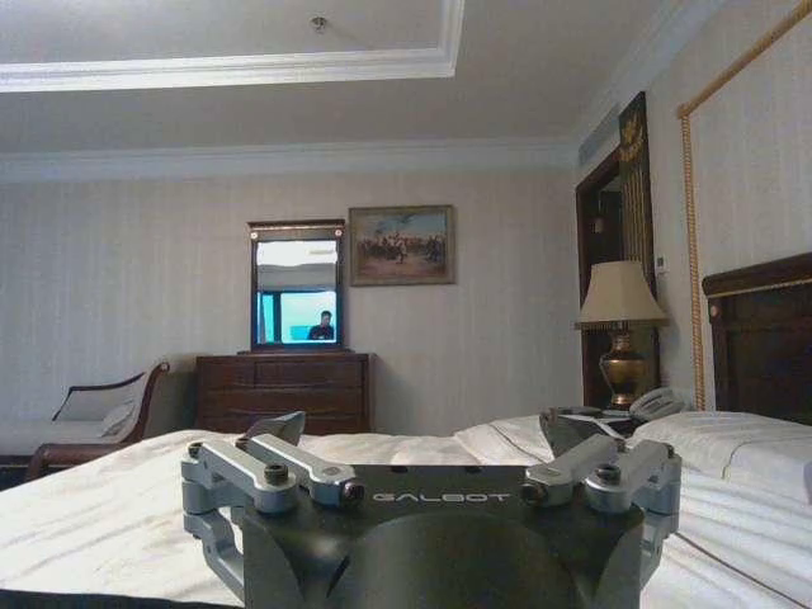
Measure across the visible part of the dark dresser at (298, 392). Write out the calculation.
Physical size: about 114.8 cm
Edge pixels: (196, 395), (369, 391)
Size in pixels = sqrt((369 - 196)^2 + (395 - 391)^2) = 173 px
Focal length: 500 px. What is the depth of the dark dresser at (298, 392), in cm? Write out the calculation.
Distance from the camera = focal length * physical size / size in pixels = 500 * 114.8 / 173 = 331.8 cm
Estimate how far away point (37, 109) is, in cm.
318.8
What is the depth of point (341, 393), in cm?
323.9
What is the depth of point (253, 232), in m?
3.78
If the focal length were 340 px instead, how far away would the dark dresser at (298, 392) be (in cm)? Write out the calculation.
Distance from the camera = focal length * physical size / size in pixels = 340 * 114.8 / 173 = 225.6 cm
